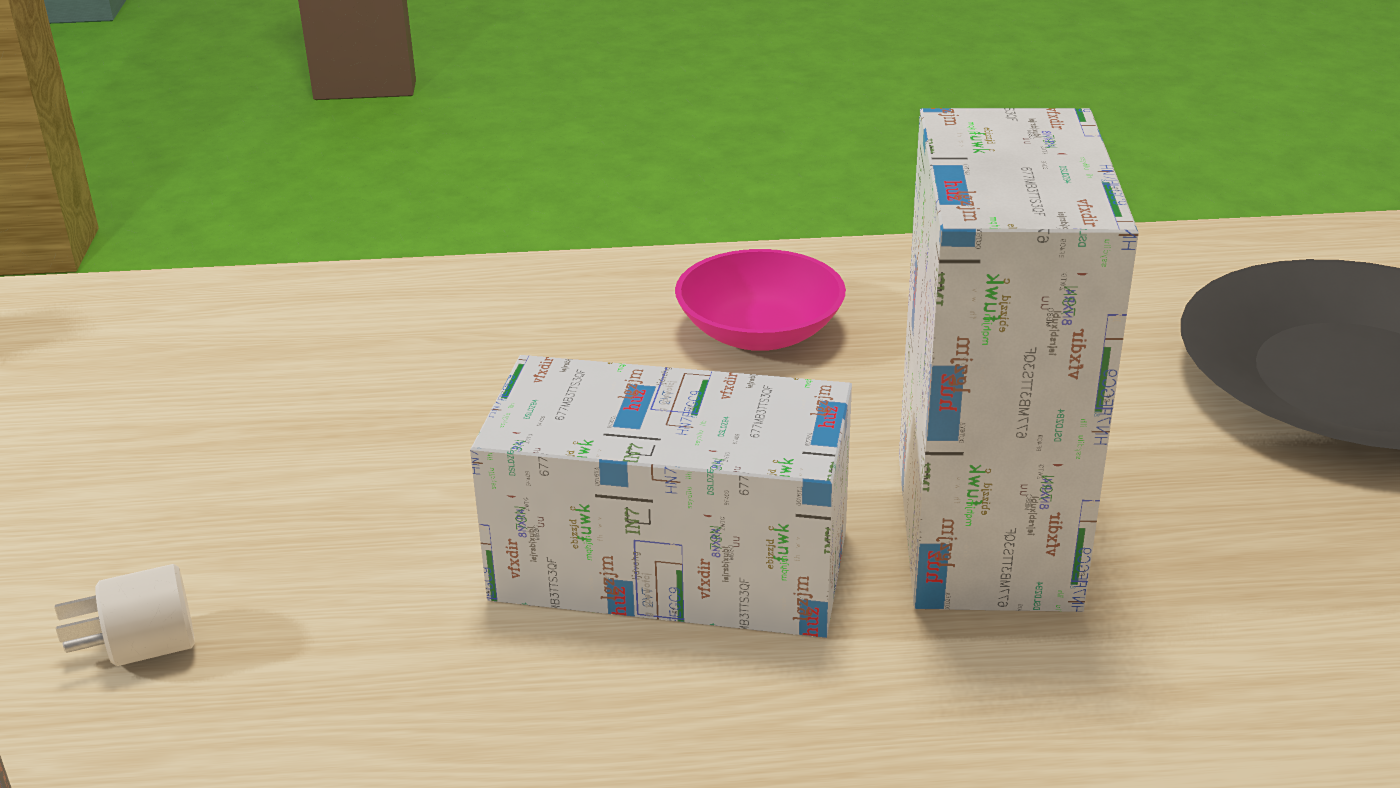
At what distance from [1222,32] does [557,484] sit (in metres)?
3.146

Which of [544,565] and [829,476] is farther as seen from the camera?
[544,565]

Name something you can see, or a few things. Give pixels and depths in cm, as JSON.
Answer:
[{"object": "bowl", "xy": [760, 297], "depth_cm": 80.4}, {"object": "box", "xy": [1010, 355], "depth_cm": 55.1}]

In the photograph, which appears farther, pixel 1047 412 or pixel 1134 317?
pixel 1134 317

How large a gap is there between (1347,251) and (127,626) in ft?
2.026

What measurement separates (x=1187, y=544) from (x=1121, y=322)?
14.1 cm

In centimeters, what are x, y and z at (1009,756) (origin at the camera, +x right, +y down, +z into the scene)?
(10.4, 12.2, 55.0)

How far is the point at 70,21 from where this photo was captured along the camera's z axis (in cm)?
356.1

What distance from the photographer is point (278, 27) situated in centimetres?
352.3

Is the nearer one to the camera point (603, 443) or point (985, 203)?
point (985, 203)

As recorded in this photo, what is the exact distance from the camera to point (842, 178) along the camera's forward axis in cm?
285.3

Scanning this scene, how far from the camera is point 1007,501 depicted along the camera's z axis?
584 millimetres

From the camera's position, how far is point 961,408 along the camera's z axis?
563 millimetres

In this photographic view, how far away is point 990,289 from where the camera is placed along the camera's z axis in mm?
538

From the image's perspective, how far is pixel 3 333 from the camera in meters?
0.796

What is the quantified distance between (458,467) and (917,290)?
8.40 inches

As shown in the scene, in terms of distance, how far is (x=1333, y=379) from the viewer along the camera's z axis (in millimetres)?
735

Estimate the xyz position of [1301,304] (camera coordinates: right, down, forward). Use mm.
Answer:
(287, -43, 781)
